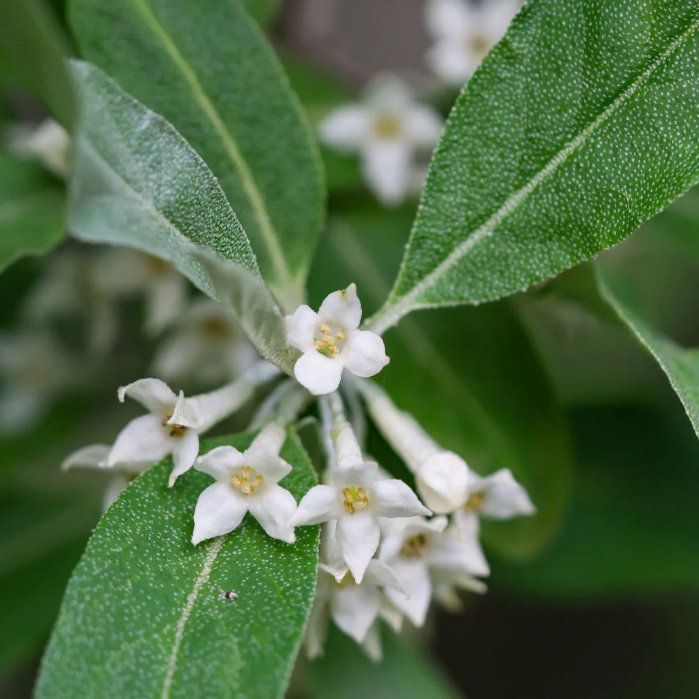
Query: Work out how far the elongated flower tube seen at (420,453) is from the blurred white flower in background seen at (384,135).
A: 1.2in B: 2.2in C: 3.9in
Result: B
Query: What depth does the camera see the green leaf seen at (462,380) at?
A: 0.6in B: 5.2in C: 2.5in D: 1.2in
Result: B
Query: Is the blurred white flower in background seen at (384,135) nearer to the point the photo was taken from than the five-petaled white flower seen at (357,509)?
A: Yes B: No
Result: B
